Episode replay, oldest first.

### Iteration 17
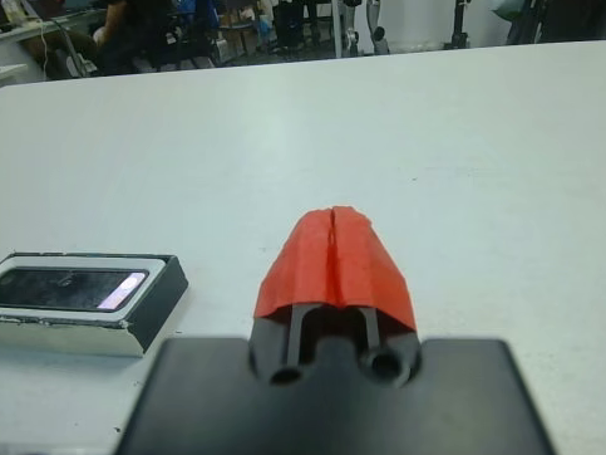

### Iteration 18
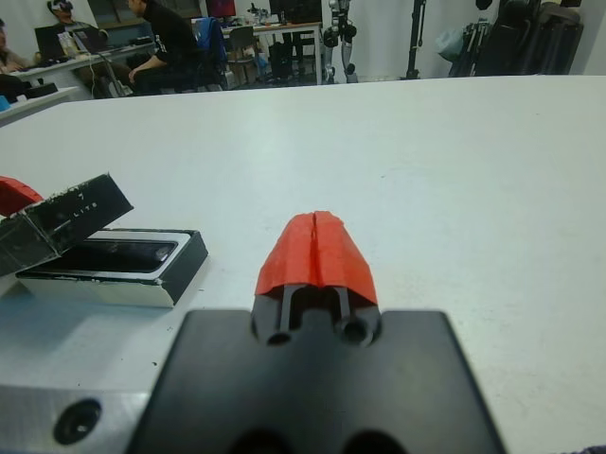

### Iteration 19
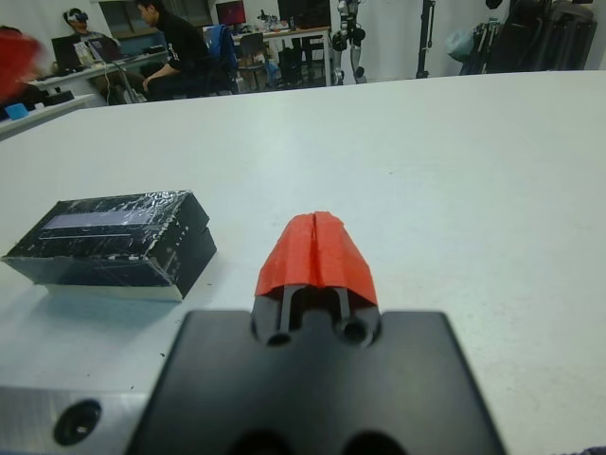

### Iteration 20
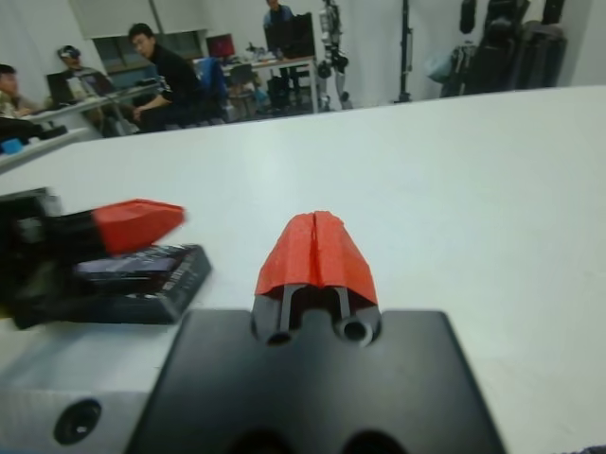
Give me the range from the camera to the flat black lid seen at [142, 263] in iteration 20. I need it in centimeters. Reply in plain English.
From the lens, the flat black lid seen at [142, 263] in iteration 20 is about 19.2 cm away.
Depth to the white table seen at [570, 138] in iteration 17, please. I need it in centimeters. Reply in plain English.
The distance between the camera and the white table seen at [570, 138] in iteration 17 comes out to 31.5 cm.
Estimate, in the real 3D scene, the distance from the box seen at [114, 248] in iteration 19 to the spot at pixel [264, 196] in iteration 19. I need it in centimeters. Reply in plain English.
Measured point to point, the box seen at [114, 248] in iteration 19 and the spot at pixel [264, 196] in iteration 19 are 14.2 cm apart.
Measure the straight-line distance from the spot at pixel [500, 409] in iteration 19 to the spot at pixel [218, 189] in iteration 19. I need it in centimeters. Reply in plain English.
The 3D distance between the spot at pixel [500, 409] in iteration 19 and the spot at pixel [218, 189] in iteration 19 comes to 27.4 cm.
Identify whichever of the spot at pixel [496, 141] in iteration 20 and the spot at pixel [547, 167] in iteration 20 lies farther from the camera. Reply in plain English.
Given the spot at pixel [496, 141] in iteration 20 and the spot at pixel [547, 167] in iteration 20, the farther one from the lens is the spot at pixel [496, 141] in iteration 20.
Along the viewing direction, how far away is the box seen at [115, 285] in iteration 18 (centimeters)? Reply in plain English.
Relative to the camera, the box seen at [115, 285] in iteration 18 sits at a depth of 15.9 cm.
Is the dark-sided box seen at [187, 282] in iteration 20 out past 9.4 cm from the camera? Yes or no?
Yes
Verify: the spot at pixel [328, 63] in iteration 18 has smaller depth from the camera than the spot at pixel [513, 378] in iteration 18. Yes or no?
No
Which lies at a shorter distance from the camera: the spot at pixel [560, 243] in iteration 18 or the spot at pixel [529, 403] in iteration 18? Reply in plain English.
Between the spot at pixel [529, 403] in iteration 18 and the spot at pixel [560, 243] in iteration 18, the nearer to the camera turns out to be the spot at pixel [529, 403] in iteration 18.
